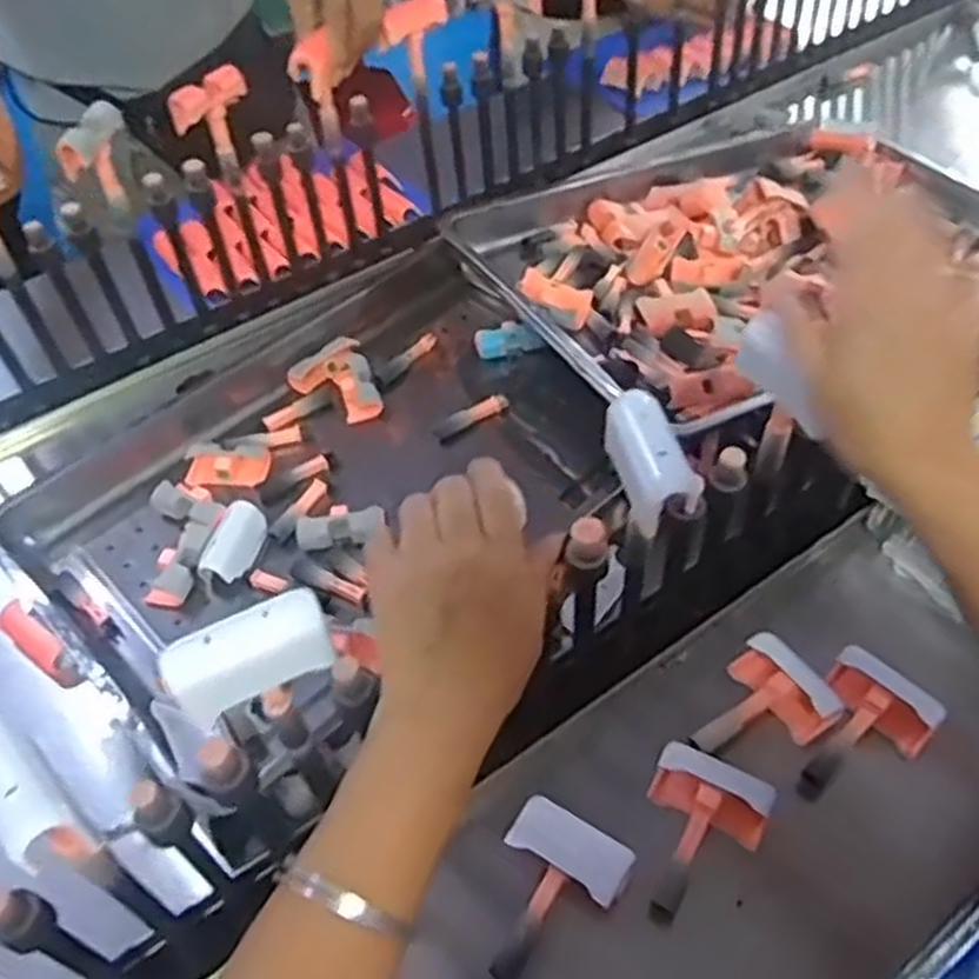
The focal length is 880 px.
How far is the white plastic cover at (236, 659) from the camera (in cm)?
41.6
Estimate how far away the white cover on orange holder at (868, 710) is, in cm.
60.3
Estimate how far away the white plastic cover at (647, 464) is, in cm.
47.6
